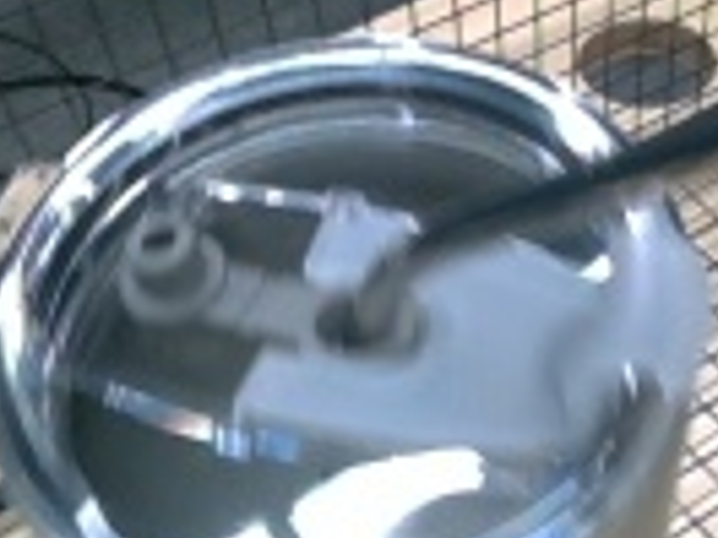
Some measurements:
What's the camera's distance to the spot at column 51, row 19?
Approximately 1553 mm.

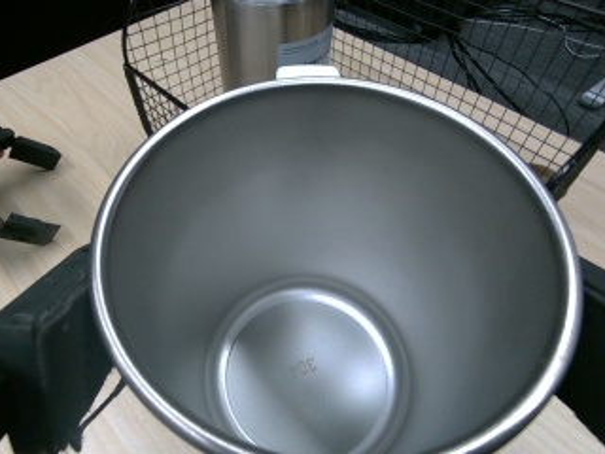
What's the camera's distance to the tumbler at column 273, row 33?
Approximately 267 mm.

